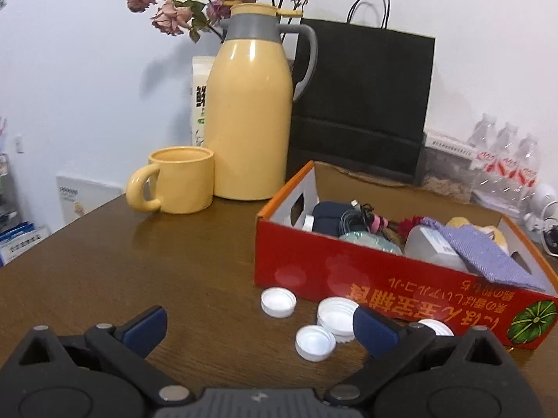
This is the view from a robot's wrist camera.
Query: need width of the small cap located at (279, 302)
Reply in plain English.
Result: For the small cap located at (279, 302), the width is 30 millimeters.
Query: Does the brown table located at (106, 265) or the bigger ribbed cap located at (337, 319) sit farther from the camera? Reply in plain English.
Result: Between the brown table located at (106, 265) and the bigger ribbed cap located at (337, 319), the greater distance from the camera belongs to the brown table.
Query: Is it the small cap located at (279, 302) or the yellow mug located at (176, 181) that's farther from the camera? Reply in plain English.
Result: Comparing the yellow mug located at (176, 181) and the small cap located at (279, 302), the more distant object is the yellow mug.
